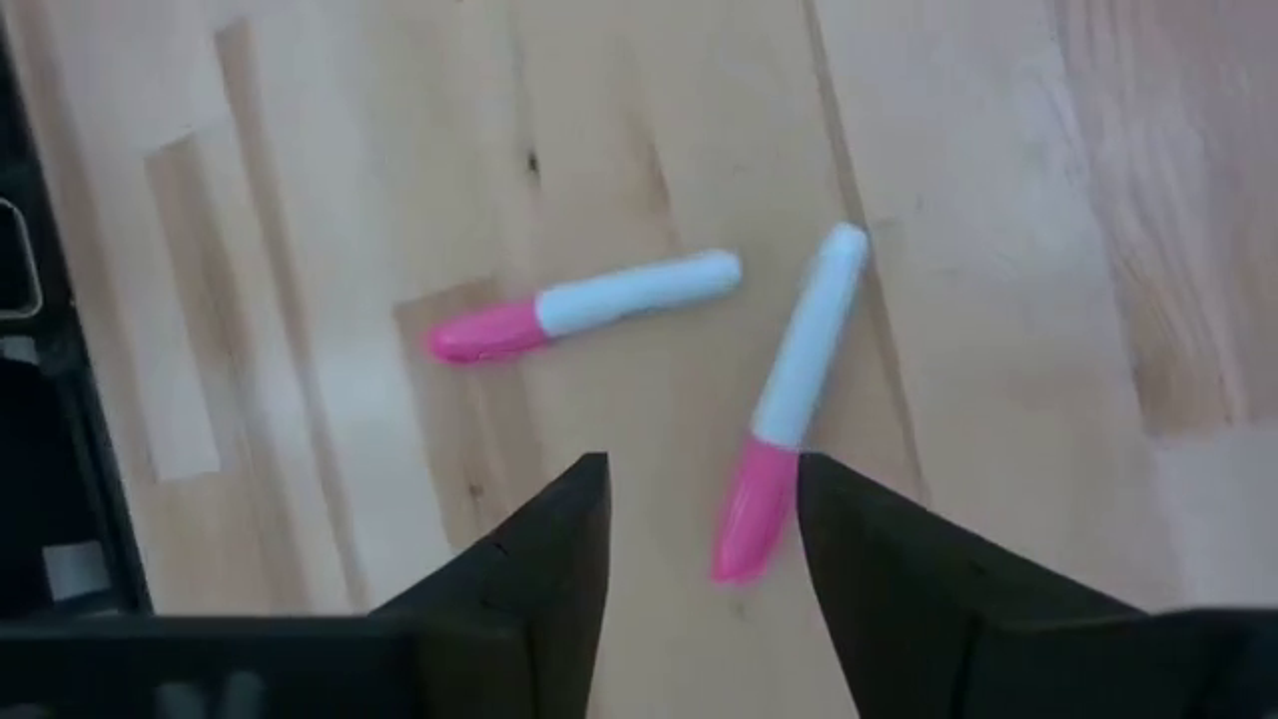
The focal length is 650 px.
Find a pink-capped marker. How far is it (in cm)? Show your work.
Pixel: (761, 500)
Edges: (736, 583), (844, 223)
Span in pixels = sqrt((844 - 736)^2 + (583 - 223)^2) = 376 px
Real span ≈ 8.7 cm
Depth = focal length * real span / span in pixels = 650 * 8.7 / 376 = 15.0 cm
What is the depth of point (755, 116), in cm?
15.1
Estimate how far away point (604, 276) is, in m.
0.167
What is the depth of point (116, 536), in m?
0.245
